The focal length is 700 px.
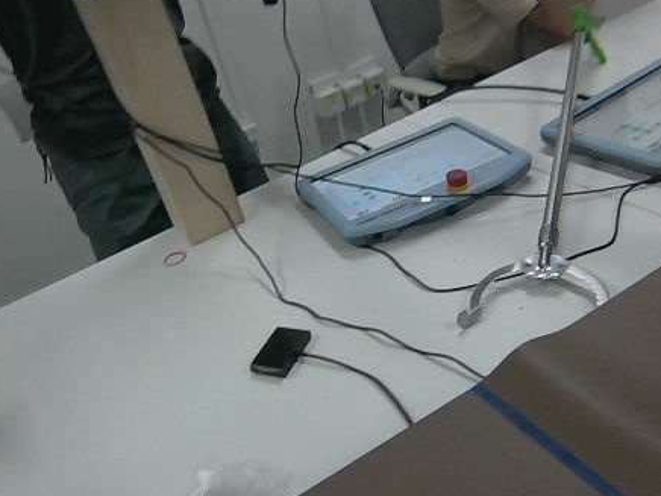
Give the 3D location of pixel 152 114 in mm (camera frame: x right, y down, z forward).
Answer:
(-226, -170, 884)

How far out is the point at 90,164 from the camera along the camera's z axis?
108.9 centimetres

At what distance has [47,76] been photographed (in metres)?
1.029

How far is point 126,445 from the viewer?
689 millimetres

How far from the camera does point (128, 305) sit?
89.0 cm

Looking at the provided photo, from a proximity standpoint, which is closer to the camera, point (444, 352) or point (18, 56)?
point (444, 352)

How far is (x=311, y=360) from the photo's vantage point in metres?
0.734

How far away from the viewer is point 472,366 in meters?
0.654

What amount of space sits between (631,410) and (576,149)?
1.686ft

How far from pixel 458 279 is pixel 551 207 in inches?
5.37

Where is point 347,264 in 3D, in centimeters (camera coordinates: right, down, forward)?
(2.1, 2.0, 85.6)

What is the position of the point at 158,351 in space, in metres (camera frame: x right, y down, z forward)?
(-0.197, 0.118, 0.800)

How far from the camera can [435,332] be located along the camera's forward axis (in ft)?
2.371

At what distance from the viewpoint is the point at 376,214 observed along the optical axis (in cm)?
89.0

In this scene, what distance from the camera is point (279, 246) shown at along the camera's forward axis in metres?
0.924

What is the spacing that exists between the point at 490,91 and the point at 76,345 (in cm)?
75.6

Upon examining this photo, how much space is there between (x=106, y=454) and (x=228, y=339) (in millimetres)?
180

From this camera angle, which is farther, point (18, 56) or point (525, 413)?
point (18, 56)

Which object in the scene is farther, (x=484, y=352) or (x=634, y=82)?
(x=634, y=82)

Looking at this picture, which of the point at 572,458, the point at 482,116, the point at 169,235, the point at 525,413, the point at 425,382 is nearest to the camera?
the point at 572,458

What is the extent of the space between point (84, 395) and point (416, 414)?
37.6cm

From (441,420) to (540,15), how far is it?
1.024m

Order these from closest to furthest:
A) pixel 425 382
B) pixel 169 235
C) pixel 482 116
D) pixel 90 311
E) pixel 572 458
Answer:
1. pixel 572 458
2. pixel 425 382
3. pixel 90 311
4. pixel 169 235
5. pixel 482 116
